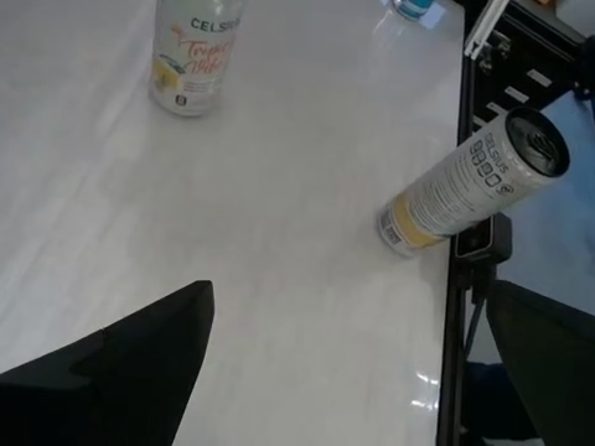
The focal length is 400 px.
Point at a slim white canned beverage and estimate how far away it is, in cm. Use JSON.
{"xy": [511, 160], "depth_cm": 24.9}
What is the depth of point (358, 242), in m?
0.364
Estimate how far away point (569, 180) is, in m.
2.018
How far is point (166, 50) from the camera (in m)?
0.280
